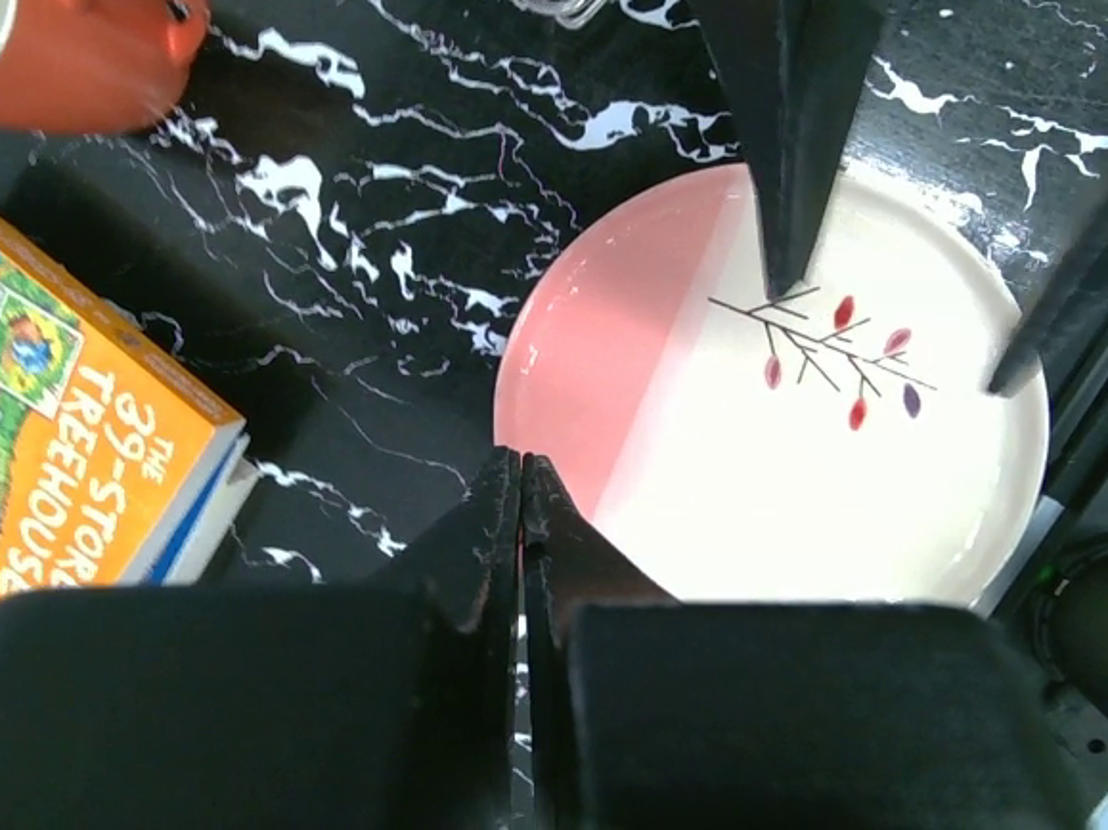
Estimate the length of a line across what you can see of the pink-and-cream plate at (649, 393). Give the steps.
Real size: about 20.6 cm
Edge pixels: (498, 379), (1046, 388)
Size in pixels = sqrt((1046 - 498)^2 + (388 - 379)^2) = 548 px
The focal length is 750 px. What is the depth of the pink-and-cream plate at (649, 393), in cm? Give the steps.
Depth = focal length * real size / size in pixels = 750 * 20.6 / 548 = 28.2 cm
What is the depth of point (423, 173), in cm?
31.3
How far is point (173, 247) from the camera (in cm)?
33.6
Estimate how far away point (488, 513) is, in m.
0.11
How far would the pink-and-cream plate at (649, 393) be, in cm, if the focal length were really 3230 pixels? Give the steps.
Depth = focal length * real size / size in pixels = 3230 * 20.6 / 548 = 121.4 cm
